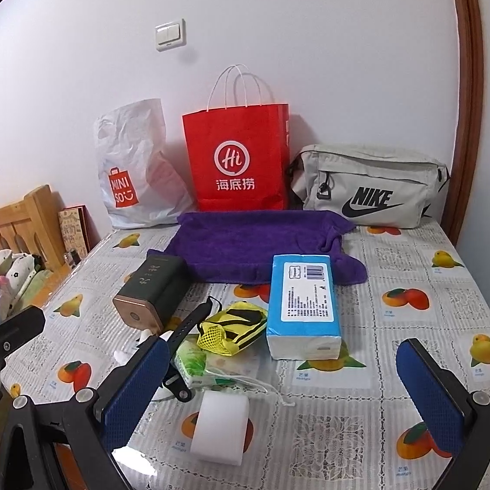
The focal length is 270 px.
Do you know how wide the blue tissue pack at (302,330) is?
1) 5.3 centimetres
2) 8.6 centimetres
2
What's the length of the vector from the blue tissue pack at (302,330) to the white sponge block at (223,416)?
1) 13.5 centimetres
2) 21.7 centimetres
1
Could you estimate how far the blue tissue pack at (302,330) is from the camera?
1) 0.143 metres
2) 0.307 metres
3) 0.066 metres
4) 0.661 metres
2
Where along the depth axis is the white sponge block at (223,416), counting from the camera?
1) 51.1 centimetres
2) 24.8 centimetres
2
